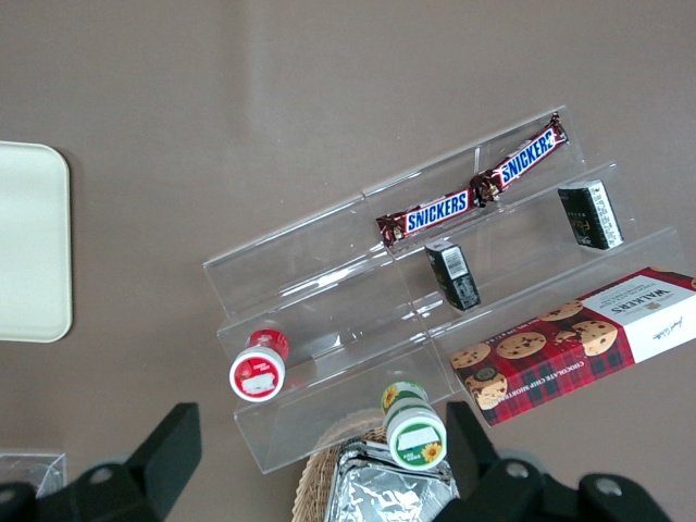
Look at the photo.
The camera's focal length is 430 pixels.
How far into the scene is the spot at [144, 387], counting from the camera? 59.3 centimeters
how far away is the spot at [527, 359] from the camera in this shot 38.5 centimeters
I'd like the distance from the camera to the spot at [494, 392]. 37.6 centimeters
